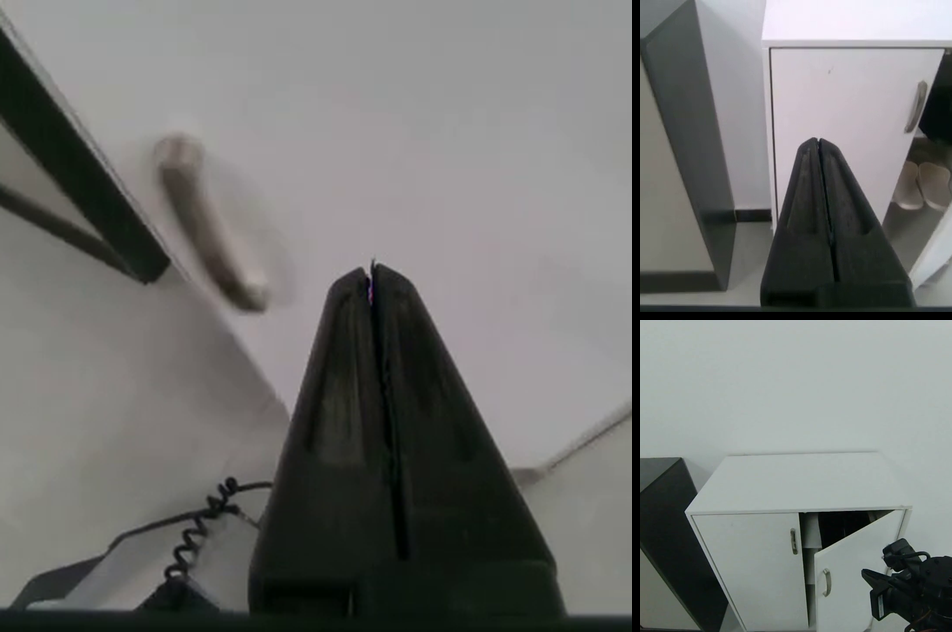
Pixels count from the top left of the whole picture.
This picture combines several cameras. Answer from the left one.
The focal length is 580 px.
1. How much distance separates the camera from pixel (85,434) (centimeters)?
99.0 cm
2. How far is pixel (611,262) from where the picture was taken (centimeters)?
30.2 cm
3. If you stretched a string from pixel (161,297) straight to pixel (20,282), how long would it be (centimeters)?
30.0 cm
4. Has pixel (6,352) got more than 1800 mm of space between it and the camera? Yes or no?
No
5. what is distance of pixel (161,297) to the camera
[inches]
42.4 in
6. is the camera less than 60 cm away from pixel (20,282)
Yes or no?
No
